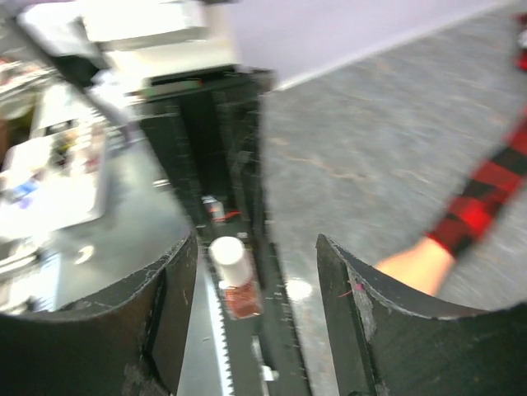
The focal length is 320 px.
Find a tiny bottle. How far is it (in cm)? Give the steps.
Position in the image: (229, 256)
Edge pixels: (223, 281), (252, 271)
Apparent span = sqrt((252 - 223)^2 + (281 - 271)^2) = 31 px
Real span ≈ 1.6 cm
Distance from the camera = focal length * real span / apparent span = 320 * 1.6 / 31 = 16.5 cm
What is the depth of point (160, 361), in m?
0.09
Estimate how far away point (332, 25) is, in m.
0.71
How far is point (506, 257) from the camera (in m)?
0.47
